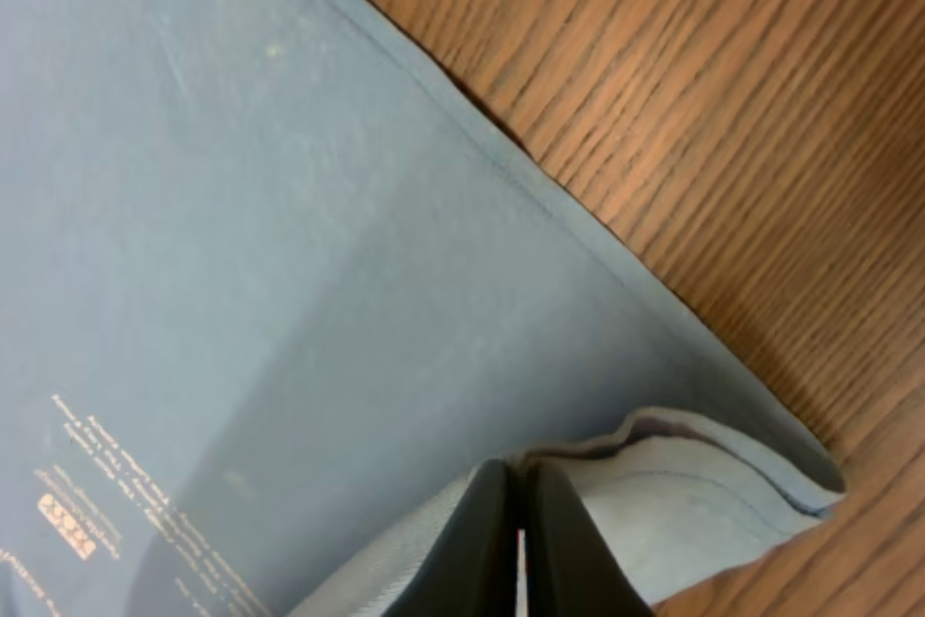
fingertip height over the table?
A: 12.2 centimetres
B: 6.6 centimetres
A
